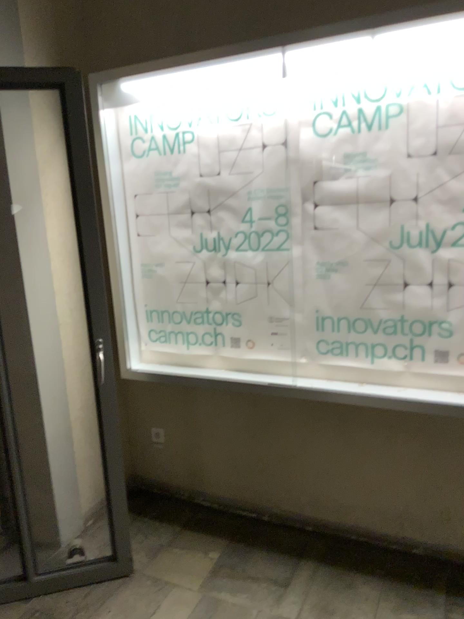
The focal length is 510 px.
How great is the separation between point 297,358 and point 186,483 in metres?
1.03

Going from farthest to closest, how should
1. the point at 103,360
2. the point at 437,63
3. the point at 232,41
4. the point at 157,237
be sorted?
1. the point at 157,237
2. the point at 232,41
3. the point at 103,360
4. the point at 437,63

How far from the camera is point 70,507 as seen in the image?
2518 millimetres

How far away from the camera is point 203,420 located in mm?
2670

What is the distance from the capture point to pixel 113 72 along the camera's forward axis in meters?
2.35

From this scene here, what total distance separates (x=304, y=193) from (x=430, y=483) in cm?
137

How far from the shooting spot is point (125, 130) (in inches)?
98.3

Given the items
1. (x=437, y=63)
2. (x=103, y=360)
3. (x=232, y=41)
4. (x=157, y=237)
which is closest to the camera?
(x=437, y=63)

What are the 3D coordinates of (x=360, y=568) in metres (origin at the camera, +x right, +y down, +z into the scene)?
(0.57, 1.16, 2.22)

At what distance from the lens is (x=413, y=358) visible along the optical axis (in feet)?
6.96

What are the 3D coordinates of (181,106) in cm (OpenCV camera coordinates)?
(-23, -89, 230)

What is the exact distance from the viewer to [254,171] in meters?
2.26

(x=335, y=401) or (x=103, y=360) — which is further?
(x=335, y=401)

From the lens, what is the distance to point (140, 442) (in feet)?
9.48

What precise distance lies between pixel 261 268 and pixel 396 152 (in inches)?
29.6

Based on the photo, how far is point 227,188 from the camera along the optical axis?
7.64ft

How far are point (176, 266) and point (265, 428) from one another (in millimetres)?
920

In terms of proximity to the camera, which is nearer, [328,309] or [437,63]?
[437,63]

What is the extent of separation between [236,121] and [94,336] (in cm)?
113

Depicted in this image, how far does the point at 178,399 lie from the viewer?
2715 millimetres

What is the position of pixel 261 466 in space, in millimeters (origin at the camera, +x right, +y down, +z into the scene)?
(152, 832, 2570)

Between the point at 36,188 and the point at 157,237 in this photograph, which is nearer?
the point at 36,188

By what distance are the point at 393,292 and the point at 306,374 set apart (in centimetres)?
55
